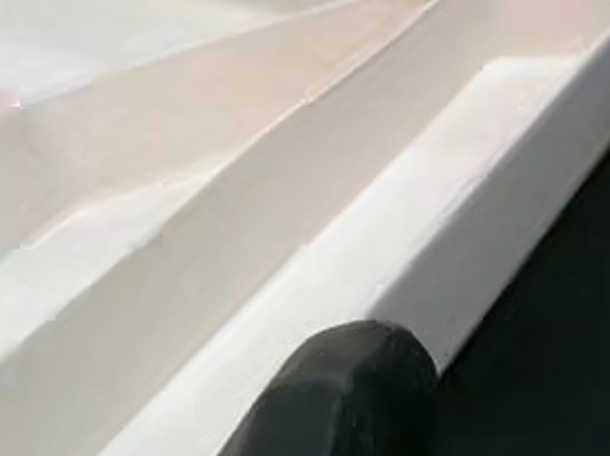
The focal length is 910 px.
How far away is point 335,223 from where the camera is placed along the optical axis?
21.9 centimetres

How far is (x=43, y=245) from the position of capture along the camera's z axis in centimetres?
23.1

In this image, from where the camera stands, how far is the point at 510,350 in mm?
191

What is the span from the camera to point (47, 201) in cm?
23.5

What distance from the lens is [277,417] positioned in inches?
2.96

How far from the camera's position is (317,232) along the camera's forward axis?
21.6cm

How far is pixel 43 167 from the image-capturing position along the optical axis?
234 mm

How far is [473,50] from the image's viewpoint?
258mm

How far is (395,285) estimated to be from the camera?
0.16m
